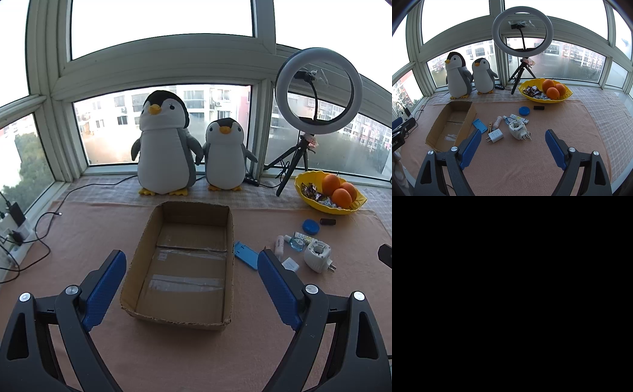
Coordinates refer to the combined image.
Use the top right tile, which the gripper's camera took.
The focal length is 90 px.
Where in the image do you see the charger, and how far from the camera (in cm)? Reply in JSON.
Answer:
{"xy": [496, 135], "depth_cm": 31.7}

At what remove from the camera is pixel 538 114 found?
16.16 inches

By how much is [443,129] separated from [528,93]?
477 mm

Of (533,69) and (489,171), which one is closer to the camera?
(489,171)

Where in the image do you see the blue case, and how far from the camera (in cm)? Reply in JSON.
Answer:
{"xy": [480, 125], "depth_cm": 37.3}

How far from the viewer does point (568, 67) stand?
1.806 feet

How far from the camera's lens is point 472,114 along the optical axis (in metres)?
0.382

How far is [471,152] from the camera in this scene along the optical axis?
80 mm

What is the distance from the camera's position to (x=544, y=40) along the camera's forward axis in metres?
0.321

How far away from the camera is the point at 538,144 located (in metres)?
0.303

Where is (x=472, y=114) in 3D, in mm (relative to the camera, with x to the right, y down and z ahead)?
(-180, 44, 382)

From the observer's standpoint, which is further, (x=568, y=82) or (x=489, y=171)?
(x=568, y=82)

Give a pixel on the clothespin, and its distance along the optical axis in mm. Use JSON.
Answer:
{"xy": [489, 127], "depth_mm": 358}

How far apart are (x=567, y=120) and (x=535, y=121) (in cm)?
15.6

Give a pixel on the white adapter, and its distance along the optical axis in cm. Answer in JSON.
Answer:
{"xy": [517, 129], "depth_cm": 29.9}

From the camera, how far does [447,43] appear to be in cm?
36.8

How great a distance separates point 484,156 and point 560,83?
1.822ft

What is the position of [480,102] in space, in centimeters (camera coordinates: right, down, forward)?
(-17.9, -1.3, 49.6)

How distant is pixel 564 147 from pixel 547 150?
0.249m

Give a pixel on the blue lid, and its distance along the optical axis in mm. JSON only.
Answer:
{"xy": [524, 110], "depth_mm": 412}

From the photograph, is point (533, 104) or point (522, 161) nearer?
point (522, 161)

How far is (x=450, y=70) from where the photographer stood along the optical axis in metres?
0.433
